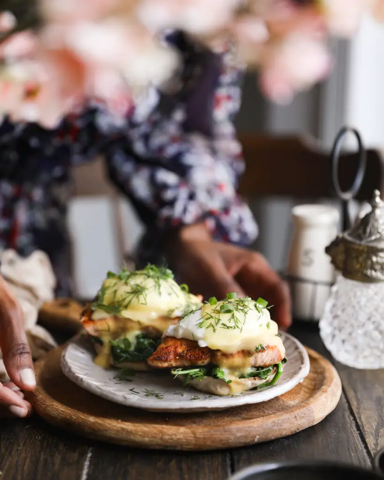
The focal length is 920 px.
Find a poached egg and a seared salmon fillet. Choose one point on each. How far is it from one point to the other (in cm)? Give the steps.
Poached egg: at (228, 326), depth ≈ 71.2 cm
Seared salmon fillet: at (207, 356), depth ≈ 71.5 cm
Difference in the image plane ≈ 2.9 cm
Depth difference = 71.5 − 71.2 = 0.3 cm
Distance = √(difference in the image plane² + depth difference²) = √(2.9² + 0.3²) = 2.9 cm
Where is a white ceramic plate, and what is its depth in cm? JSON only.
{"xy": [170, 386], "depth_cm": 73.5}
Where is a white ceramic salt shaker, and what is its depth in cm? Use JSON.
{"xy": [311, 258], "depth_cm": 96.6}
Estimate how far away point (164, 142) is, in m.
1.178
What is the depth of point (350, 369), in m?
0.836
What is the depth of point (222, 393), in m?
0.712
